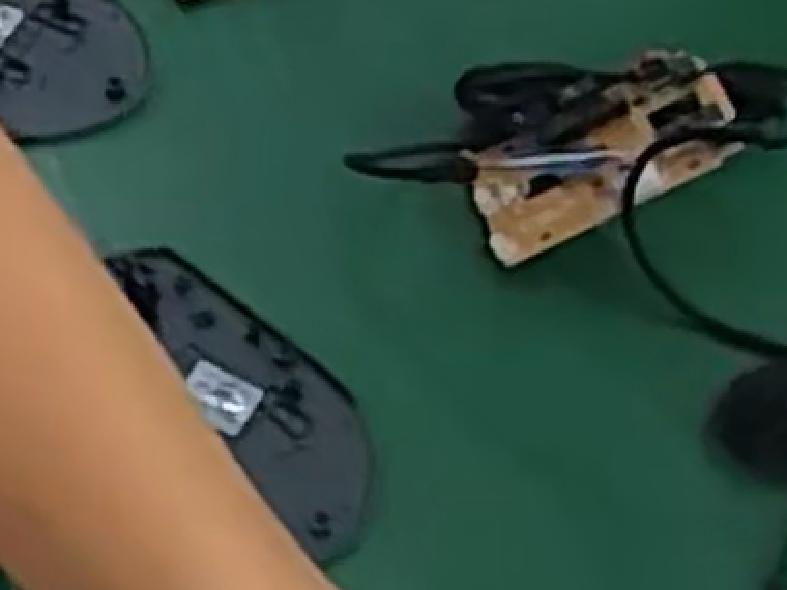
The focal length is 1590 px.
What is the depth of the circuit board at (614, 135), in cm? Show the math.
Edges: (476, 213), (729, 90)
Actual size: about 8.4 cm
Size in pixels = sqrt((729 - 476)^2 + (213 - 90)^2) = 281 px
Depth = focal length * actual size / size in pixels = 1590 * 8.4 / 281 = 47.5 cm
